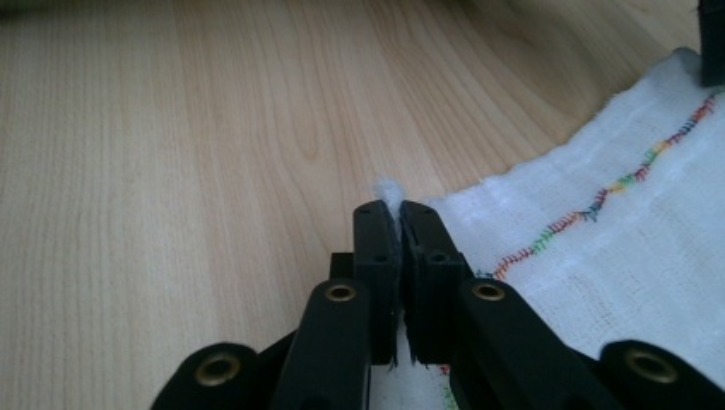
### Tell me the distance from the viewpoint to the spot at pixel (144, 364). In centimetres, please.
10.8 cm.

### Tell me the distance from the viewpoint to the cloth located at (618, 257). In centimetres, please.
13.5 cm.

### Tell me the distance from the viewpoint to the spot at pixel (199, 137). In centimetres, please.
14.4 cm.

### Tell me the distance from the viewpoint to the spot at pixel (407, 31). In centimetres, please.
19.0 cm.

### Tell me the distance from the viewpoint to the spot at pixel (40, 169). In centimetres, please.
12.9 cm.

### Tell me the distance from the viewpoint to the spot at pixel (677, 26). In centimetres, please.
22.7 cm.

